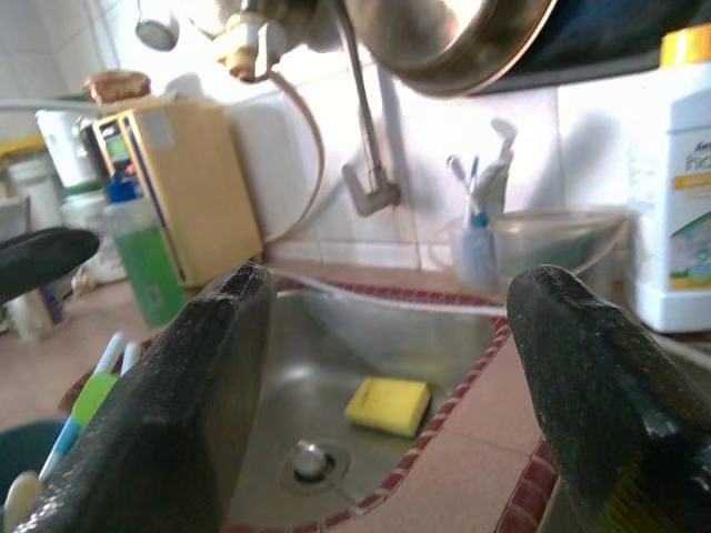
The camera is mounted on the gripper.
Looking at this photo, is pixel (490, 225) or pixel (397, 364) farther from where the picture was taken? -> pixel (397, 364)
quick check: pixel (341, 218) or pixel (450, 444) closer to cam? -> pixel (450, 444)
Is pixel (566, 148) nearer to the point the photo was taken from than pixel (142, 309)? Write 1 for yes and 0 for no. -> 1
Please tell me the depth of pixel (299, 440) as seen from the camera. -> approx. 58.5 cm
